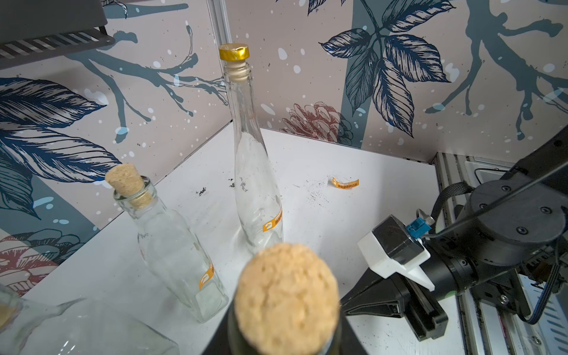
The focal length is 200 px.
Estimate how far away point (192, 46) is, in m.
0.606
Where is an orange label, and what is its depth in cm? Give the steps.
Pixel: (273, 223)
Opposite edges: (263, 231), (282, 213)
Apparent span = √((282 − 263)² + (231 − 213)²) = 26 px
Physical span ≈ 4.1 cm
Depth = focal length × physical span ÷ apparent span = 200 × 4.1 ÷ 26 = 31.5 cm
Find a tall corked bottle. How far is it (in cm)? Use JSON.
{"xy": [176, 258], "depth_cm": 21.5}
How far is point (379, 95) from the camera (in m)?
0.574
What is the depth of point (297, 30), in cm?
55.9
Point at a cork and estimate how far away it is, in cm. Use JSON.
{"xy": [123, 178], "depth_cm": 16.3}
